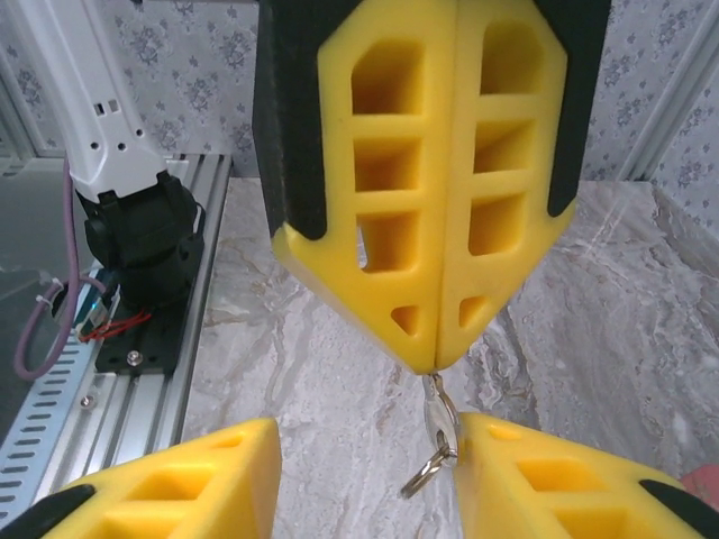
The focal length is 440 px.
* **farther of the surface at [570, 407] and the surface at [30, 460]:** surface at [570, 407]
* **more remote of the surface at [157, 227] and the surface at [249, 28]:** surface at [249, 28]
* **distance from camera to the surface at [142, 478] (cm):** 6.7
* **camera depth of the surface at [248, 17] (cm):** 57.7
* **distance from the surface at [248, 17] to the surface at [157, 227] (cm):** 36.0
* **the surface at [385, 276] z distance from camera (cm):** 7.1
